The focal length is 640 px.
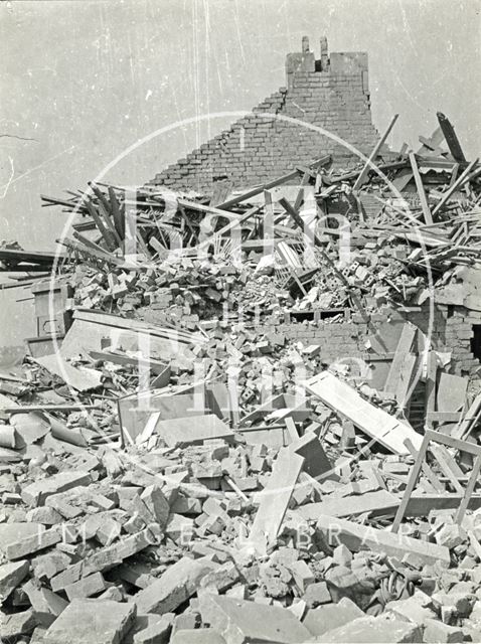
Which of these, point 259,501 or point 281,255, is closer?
point 259,501

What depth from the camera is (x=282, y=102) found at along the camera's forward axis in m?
15.4

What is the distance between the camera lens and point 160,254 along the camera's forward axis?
12516 mm

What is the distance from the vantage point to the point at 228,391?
8195 mm

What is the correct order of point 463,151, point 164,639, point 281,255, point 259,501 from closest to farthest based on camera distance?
point 164,639 < point 259,501 < point 281,255 < point 463,151

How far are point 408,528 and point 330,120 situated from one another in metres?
11.9

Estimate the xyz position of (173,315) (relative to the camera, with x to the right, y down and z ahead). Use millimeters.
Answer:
(-1096, -107, 10523)

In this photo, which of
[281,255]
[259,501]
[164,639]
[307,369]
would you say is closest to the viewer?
[164,639]

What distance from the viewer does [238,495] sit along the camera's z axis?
5707mm

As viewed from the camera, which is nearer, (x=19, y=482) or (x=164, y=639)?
(x=164, y=639)

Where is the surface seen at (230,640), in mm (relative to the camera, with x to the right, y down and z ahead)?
(-52, 1721, 3471)

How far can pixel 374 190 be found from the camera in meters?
14.0

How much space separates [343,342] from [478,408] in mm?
2353

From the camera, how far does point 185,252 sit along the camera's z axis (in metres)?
12.4

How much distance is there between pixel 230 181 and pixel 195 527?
11.1 meters

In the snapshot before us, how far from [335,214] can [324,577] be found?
1027cm

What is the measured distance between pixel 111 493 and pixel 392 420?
421 centimetres

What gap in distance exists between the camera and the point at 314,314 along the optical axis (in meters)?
10.5

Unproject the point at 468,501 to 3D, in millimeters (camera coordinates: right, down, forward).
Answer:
(1967, 1550, 5543)

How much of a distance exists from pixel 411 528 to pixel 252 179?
36.5 ft

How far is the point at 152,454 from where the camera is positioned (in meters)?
6.44

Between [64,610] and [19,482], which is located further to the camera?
[19,482]

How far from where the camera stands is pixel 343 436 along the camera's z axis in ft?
26.0
